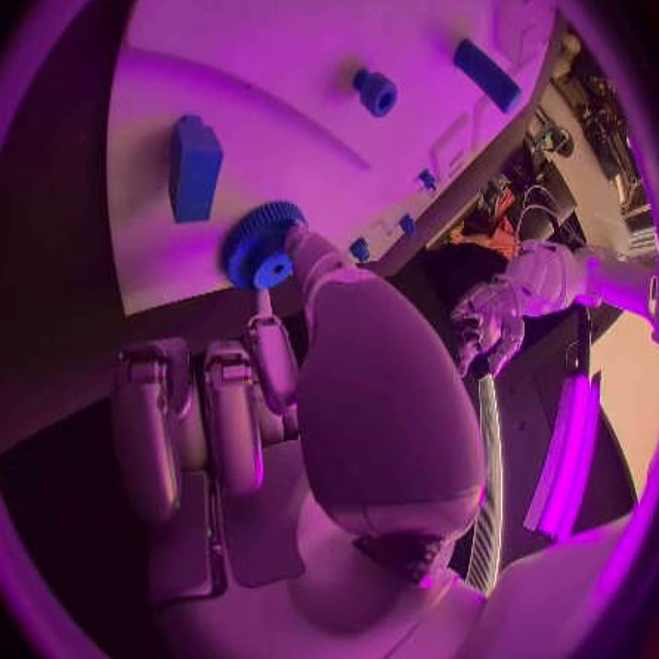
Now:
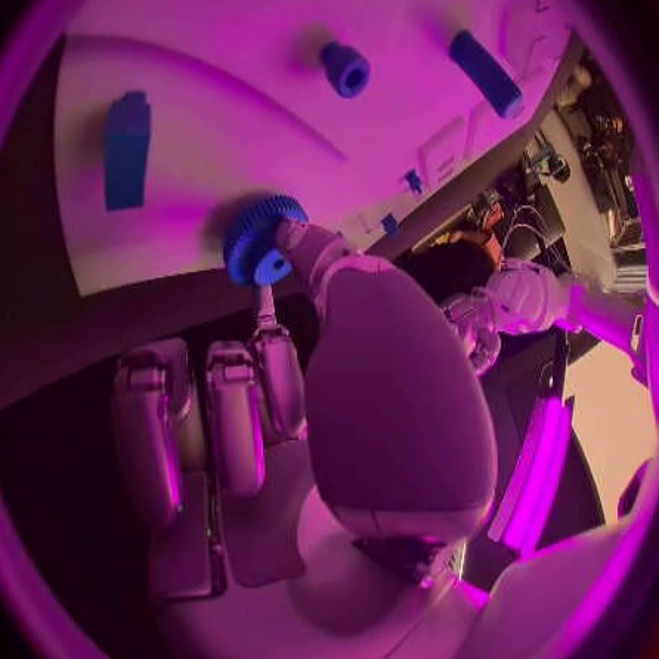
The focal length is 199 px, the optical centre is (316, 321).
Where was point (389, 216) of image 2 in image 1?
[406, 216]
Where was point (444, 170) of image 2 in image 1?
[454, 165]
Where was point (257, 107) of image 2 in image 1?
[299, 128]
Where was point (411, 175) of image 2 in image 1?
[425, 174]
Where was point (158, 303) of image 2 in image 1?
[196, 321]
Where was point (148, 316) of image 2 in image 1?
[185, 335]
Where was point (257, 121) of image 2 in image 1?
[298, 141]
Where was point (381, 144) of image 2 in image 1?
[400, 150]
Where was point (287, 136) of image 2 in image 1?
[322, 153]
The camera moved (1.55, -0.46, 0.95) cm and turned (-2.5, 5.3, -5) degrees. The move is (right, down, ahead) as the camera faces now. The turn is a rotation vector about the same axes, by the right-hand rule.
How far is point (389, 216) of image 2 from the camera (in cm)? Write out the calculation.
Match in image 1: (406, 216)
Lens distortion: too large to triangulate
Estimated depth: about 25.8 cm
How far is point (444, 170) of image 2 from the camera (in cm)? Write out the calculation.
Match in image 1: (454, 165)
Lens distortion: too large to triangulate
Estimated depth: about 18.6 cm
